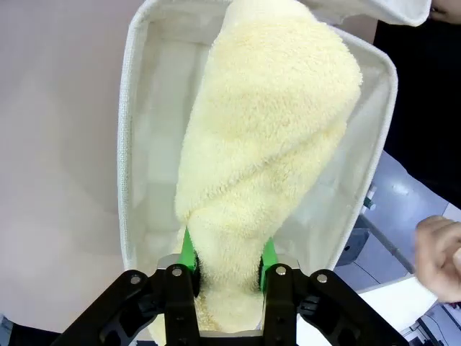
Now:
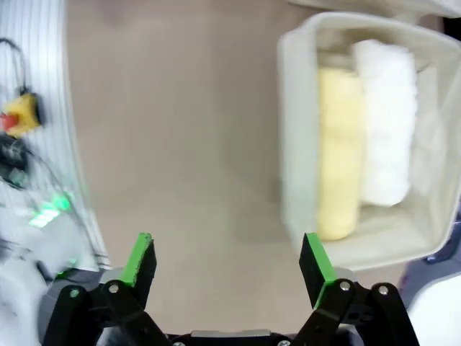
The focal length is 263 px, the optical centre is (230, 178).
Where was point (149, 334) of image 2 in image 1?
on the gripper
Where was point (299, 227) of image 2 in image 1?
[129, 256]
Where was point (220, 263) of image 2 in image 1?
[70, 271]
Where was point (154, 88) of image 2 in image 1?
out of view
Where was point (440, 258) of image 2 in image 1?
hidden
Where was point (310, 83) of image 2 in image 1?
[120, 91]
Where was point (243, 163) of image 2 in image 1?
[81, 169]
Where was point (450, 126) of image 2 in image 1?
[349, 156]
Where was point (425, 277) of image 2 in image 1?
hidden
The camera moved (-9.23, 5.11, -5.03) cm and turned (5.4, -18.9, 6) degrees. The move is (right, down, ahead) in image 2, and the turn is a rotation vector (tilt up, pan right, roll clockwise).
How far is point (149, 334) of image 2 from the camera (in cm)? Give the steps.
In image 1: it moves with the camera, so can't triangulate
Depth by eye ≈ 6.9 cm
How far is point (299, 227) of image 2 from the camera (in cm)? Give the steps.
In image 1: (129, 256)
Lens distortion: too large to triangulate
Depth by eye ≈ 30.7 cm
